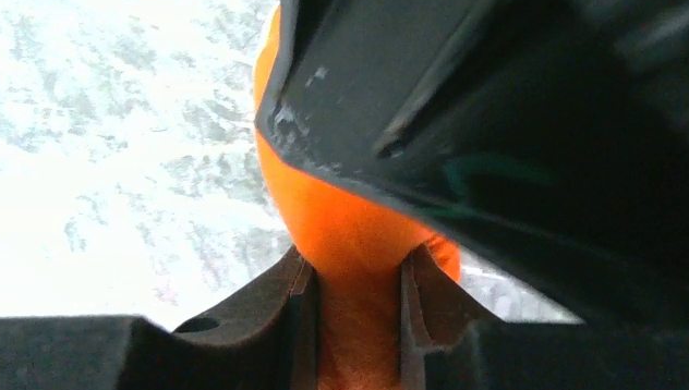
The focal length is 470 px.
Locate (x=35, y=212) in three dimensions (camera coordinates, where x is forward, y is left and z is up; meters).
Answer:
(0.167, 0.104, -0.006)

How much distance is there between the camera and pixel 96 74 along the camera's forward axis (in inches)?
5.74

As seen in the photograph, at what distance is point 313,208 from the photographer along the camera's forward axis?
0.335 feet

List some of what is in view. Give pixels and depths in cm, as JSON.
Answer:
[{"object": "underwear", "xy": [349, 234], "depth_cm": 10.5}]

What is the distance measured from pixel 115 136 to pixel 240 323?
0.104m

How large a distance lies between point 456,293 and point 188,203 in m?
0.106

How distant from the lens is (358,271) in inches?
4.33

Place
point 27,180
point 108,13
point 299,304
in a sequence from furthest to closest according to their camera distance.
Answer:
point 27,180 > point 108,13 > point 299,304

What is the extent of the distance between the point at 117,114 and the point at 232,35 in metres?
0.045

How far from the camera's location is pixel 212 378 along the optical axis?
50mm

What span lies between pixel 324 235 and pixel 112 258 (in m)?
0.105

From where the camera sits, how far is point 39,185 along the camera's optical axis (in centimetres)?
16.3

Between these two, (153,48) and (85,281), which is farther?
(85,281)

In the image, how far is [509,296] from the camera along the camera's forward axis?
17.8 centimetres

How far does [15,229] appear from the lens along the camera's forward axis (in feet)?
0.558

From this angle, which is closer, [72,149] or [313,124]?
[313,124]

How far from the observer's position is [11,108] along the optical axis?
15.1 cm

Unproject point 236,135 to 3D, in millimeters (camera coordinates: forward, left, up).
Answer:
(153, 34, 19)
